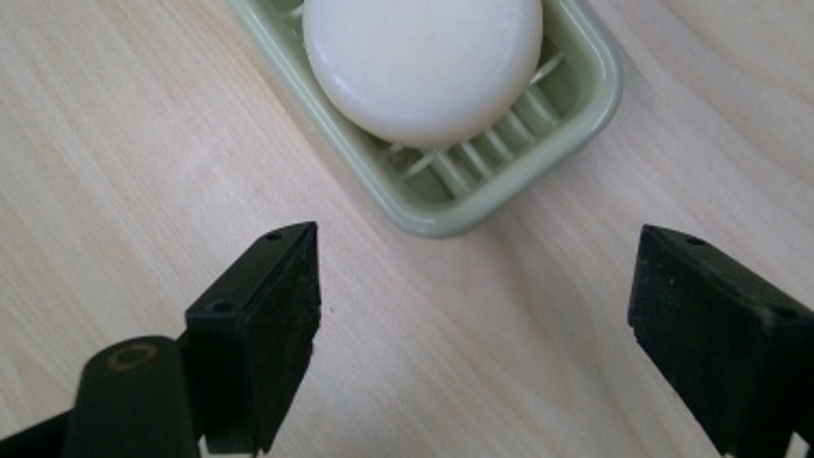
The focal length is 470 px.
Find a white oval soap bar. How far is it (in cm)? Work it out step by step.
Pixel: (422, 24)
Endpoints: (309, 52), (537, 52)
Size in the image = 537 - 309 = 228 px
Real size: about 6.0 cm
Distance from the camera = focal length * real size / size in the image = 470 * 6.0 / 228 = 12.4 cm
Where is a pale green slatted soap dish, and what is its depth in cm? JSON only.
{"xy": [437, 189], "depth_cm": 16.9}
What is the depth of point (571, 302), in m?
0.172
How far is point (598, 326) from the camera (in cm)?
17.2
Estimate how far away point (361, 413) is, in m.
0.181
